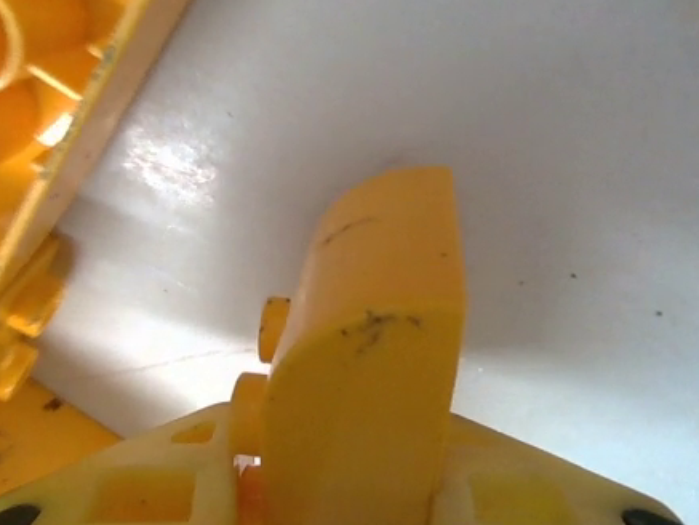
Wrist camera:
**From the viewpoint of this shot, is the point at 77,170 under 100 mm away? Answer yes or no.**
Yes

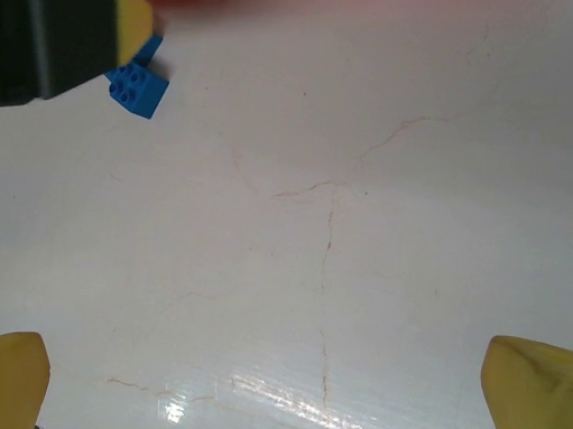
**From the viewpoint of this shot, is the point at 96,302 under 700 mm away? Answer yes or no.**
Yes

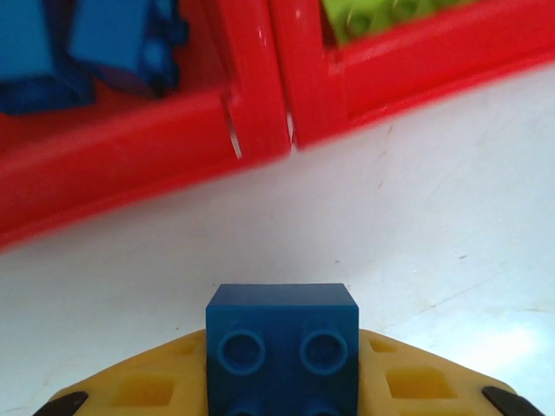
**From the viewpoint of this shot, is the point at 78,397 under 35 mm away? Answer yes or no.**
No

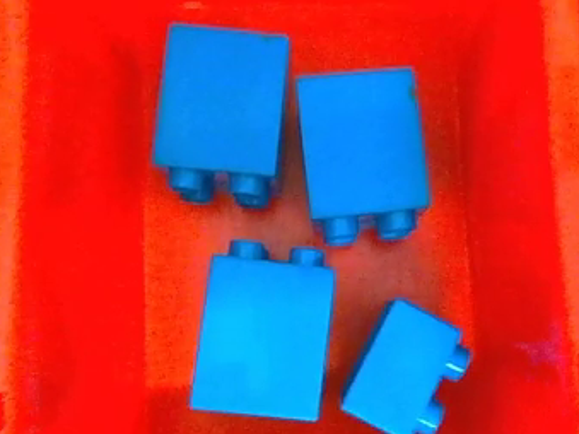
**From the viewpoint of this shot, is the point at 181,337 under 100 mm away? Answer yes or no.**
No

